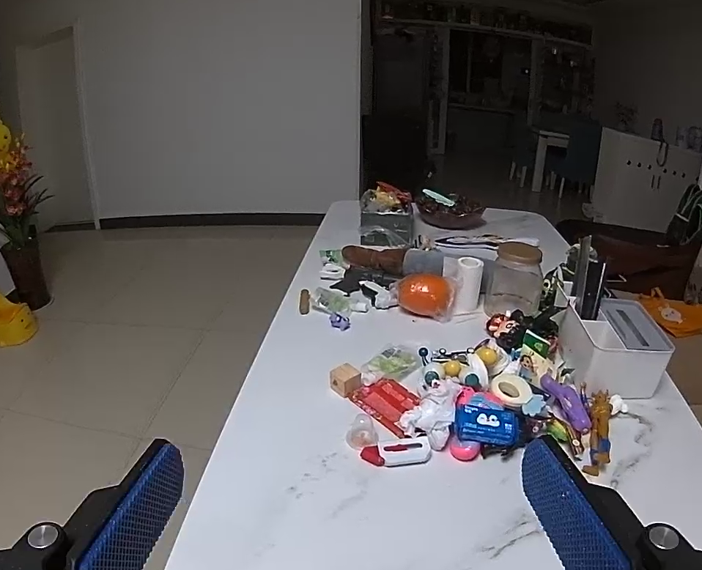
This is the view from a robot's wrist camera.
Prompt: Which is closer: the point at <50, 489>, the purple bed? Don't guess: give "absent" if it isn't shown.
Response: absent

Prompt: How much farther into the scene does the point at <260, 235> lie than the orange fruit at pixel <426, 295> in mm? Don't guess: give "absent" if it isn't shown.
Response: 2504 mm

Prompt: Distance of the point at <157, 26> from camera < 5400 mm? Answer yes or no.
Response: Yes

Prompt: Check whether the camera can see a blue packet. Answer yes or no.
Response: Yes

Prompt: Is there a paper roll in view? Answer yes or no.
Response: Yes

